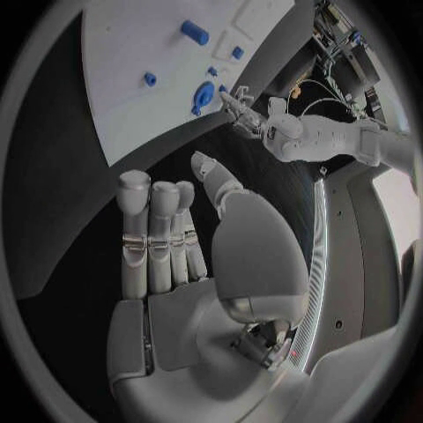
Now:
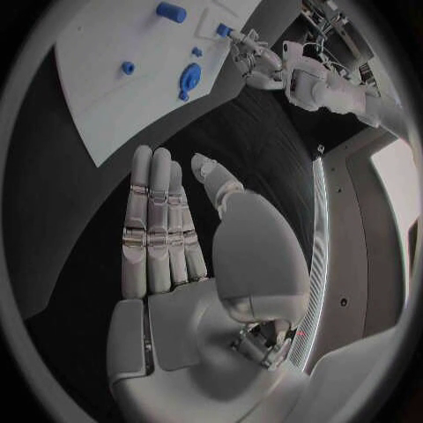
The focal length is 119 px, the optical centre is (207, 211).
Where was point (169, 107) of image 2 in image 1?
[182, 119]
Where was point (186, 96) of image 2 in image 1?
[198, 111]
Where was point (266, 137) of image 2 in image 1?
[270, 156]
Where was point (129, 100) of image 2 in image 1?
[148, 109]
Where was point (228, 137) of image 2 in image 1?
[234, 152]
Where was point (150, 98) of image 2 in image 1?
[166, 109]
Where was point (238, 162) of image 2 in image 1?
[241, 177]
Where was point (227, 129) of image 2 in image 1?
[233, 145]
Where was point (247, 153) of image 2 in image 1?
[251, 170]
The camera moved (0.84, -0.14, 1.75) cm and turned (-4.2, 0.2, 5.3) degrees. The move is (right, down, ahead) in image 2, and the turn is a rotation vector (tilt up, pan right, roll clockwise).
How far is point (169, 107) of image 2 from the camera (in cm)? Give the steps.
In image 1: (182, 119)
Lens distortion: too large to triangulate
Depth ≈ 23.2 cm
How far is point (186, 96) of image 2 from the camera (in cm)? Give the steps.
In image 1: (198, 111)
Lens distortion: too large to triangulate
Depth ≈ 22.8 cm
